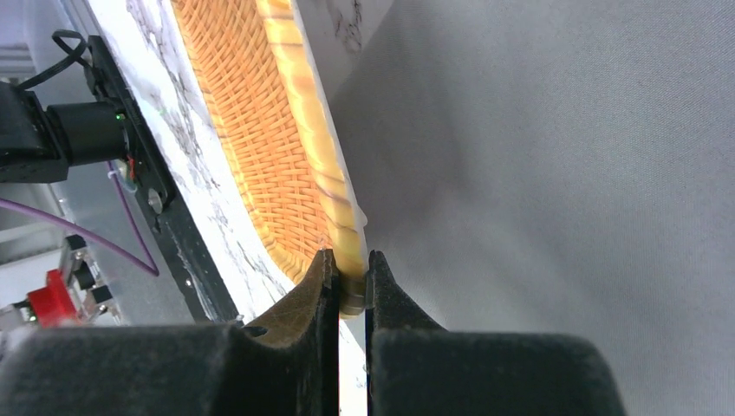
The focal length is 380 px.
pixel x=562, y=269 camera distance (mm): 156
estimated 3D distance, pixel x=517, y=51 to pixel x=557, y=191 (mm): 57
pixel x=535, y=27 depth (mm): 136
